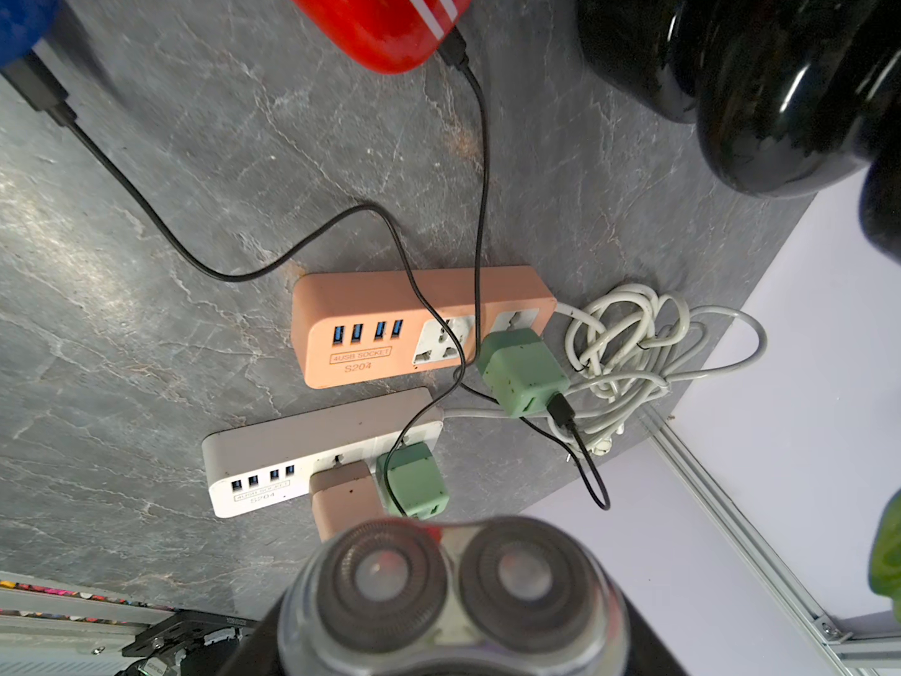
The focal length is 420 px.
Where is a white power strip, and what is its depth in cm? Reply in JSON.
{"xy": [262, 462], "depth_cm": 25.6}
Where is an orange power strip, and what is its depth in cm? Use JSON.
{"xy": [366, 330], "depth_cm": 20.9}
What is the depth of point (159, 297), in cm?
18.3
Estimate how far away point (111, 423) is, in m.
0.22
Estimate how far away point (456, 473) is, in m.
0.49
